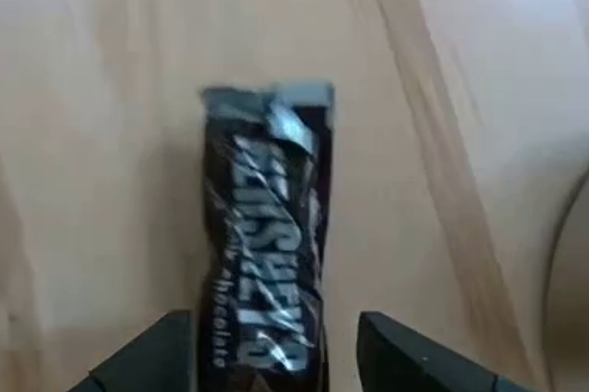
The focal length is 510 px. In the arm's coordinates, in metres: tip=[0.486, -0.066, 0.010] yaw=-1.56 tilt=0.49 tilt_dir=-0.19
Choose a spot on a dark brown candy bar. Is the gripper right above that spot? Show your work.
Dark brown candy bar: at (267, 210)
Going straight down, the gripper lands at: (289, 341)
Error right in the picture ≈ -0.007 m
Error up in the picture ≈ 0.027 m
Picture right, in the arm's axes = (cos(yaw), sin(yaw)) = (cos(-1.56), sin(-1.56)) = (0.011, -1.000)
Picture up, in the arm's axes = (-sin(yaw), cos(yaw)) = (1.000, 0.011)
Move = error right · picture right + error up · picture up = -0.007 · (0.011, -1.000) + 0.027 · (1.000, 0.011) = (0.027, 0.007) m
New position = tip + move = (0.486, -0.066) + (0.027, 0.007) = (0.513, -0.059) m
Length of the move = √(0.027² + 0.007²) = 0.028 m
Lined up (within 0.02 m)? 0.028 ≥ 0.02, so no
